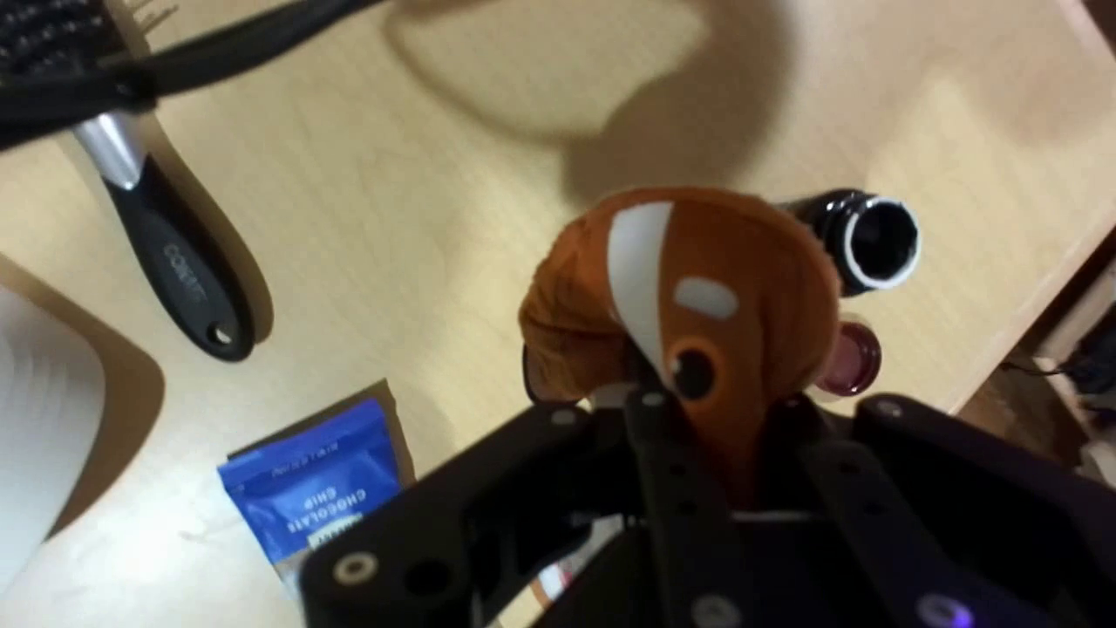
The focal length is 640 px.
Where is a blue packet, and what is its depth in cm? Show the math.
Pixel: (316, 478)
Opposite edges: (252, 529), (390, 442)
Span in the image = √((390 - 252)² + (529 - 442)²) = 163 px
Physical span ≈ 6.7 cm
Depth = focal length × physical span / span in the image = 640 × 6.7 / 163 = 26.3 cm
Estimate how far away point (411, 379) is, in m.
0.300
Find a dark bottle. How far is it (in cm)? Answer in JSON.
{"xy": [861, 223], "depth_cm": 27.3}
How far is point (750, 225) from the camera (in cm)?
12.8
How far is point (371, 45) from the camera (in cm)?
28.7
